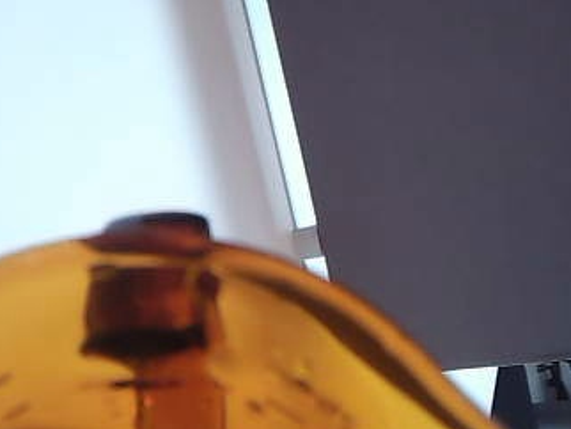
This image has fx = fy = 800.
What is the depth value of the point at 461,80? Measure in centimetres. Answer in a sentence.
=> The range from the camera to the point at 461,80 is 49.7 centimetres.
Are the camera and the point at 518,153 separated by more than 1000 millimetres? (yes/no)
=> No.
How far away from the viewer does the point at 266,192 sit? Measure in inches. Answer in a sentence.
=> The point at 266,192 is at a depth of 21.6 inches.
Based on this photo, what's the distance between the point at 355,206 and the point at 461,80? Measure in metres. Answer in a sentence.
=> The Euclidean distance from the point at 355,206 to the point at 461,80 measures 0.105 metres.
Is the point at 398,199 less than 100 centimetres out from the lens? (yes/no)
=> Yes.
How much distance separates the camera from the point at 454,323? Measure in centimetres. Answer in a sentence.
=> In camera coordinates, the point at 454,323 has a depth of 52.6 centimetres.
